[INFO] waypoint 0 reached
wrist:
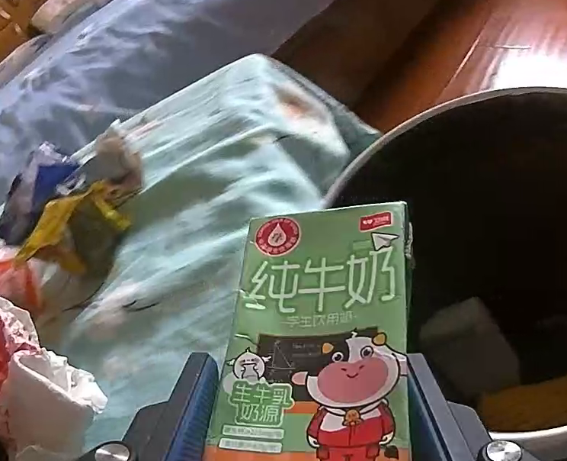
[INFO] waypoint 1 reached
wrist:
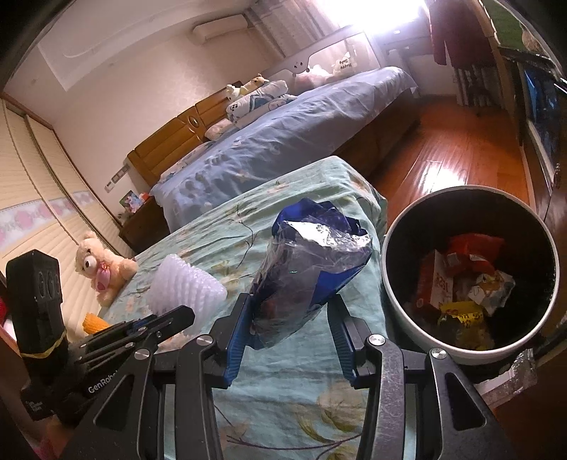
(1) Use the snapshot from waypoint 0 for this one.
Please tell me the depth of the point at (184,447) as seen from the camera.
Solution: 3.4 in
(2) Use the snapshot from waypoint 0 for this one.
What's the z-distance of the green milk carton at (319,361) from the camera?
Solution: 4.2 in
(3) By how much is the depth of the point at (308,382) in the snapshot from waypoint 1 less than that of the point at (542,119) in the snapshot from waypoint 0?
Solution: 4.0 in
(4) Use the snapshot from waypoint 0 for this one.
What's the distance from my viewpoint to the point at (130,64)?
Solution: 26.4 in
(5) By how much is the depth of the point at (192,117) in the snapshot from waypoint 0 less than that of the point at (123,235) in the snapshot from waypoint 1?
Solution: 55.4 in
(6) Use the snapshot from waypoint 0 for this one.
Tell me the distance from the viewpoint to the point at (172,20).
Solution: 27.9 in
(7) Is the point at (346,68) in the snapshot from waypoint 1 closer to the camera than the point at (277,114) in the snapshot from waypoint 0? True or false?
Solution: False
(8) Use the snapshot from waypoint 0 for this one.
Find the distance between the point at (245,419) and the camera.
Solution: 4.0 in
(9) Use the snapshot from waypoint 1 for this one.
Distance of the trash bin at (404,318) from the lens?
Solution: 5.7 in
